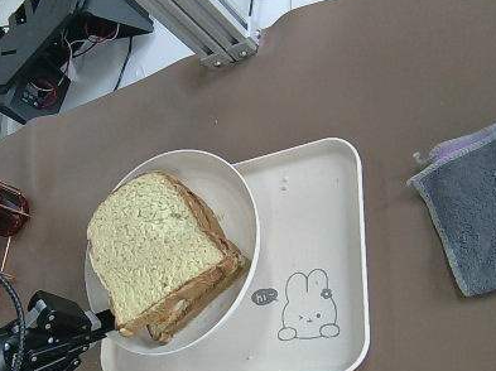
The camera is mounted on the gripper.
The sandwich is roughly 13 cm across.
From the lens, the sandwich is about 54 cm away.
